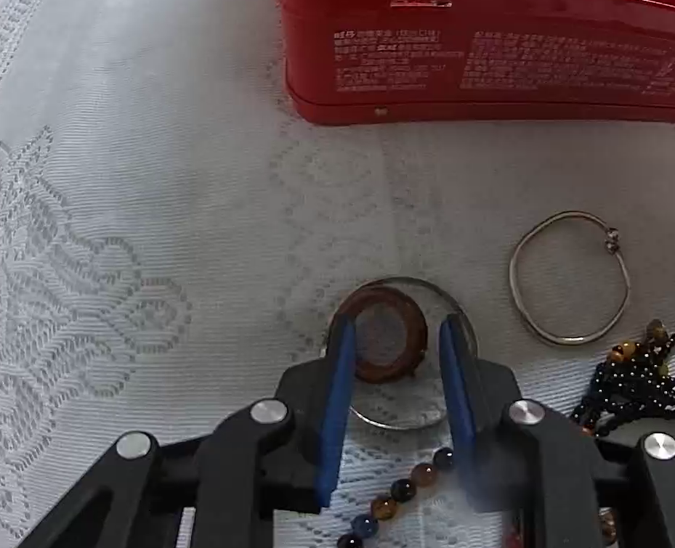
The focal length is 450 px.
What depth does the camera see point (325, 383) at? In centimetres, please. About 9.6 cm.
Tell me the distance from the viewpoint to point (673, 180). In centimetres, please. Roughly 15.0 cm.
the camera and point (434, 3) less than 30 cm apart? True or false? True
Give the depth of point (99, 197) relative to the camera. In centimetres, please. It's about 15.8 cm away.
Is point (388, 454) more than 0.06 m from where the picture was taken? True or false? True
